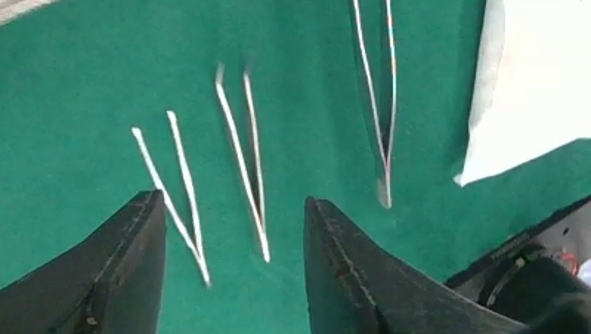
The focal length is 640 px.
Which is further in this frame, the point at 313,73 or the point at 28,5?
the point at 313,73

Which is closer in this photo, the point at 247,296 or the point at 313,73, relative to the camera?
the point at 313,73

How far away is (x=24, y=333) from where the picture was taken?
0.225 ft

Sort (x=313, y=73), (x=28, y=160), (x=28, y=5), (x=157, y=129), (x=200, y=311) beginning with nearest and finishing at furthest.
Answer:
1. (x=28, y=5)
2. (x=28, y=160)
3. (x=157, y=129)
4. (x=313, y=73)
5. (x=200, y=311)

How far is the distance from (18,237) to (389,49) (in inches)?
7.20

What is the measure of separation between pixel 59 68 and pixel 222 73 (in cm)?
6.6

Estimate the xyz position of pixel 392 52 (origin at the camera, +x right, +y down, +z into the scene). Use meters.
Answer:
(0.044, -0.054, 0.299)

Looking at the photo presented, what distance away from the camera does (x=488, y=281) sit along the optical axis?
0.451 m

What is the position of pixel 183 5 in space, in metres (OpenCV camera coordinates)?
(-0.043, -0.061, 0.236)

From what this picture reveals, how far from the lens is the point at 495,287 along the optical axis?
1.476 ft

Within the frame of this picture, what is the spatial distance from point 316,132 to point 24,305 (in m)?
0.234

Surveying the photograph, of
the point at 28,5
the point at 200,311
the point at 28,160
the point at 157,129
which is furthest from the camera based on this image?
the point at 200,311

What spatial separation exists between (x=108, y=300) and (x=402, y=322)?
0.127 feet

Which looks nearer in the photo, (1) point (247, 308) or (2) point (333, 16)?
(2) point (333, 16)

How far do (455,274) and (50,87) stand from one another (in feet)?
1.002

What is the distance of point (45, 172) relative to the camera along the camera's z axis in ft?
0.787

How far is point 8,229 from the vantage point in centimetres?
24.4

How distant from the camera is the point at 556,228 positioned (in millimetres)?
470

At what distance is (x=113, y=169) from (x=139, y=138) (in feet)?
0.056

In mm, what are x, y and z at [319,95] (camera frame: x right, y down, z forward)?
(11, -33, 296)

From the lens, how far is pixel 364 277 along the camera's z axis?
9.5 centimetres

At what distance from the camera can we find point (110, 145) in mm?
250

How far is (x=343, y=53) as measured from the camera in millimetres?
291
